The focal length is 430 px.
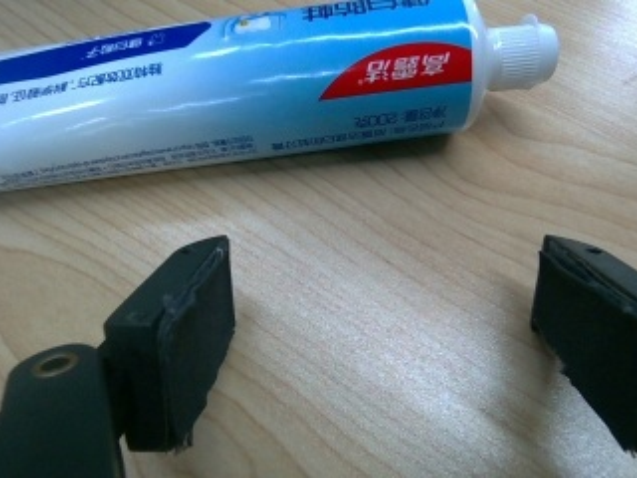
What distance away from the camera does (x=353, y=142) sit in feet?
0.388

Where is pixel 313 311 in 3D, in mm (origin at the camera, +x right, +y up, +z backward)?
(-1, -18, -107)

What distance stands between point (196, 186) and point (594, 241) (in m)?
0.111

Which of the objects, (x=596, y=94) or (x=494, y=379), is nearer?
(x=494, y=379)

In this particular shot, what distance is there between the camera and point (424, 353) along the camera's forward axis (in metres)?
0.100

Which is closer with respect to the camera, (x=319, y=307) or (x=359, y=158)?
(x=319, y=307)

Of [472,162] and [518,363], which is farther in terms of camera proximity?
[472,162]

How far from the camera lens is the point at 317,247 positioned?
11.5 centimetres

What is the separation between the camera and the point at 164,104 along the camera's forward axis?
0.353 ft

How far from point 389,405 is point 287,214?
0.186ft

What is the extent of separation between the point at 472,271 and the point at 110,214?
0.330 ft

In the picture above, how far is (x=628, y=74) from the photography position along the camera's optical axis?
14.0 centimetres

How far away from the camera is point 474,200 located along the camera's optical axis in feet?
0.391

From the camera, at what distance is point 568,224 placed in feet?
0.372

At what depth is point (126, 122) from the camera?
11.0cm

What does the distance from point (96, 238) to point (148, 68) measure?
4.8 cm

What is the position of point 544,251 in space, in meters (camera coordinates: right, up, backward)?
(0.045, -0.003, -0.083)

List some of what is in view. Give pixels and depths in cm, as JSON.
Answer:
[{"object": "toothpaste tube", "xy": [213, 84], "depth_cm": 10.6}]
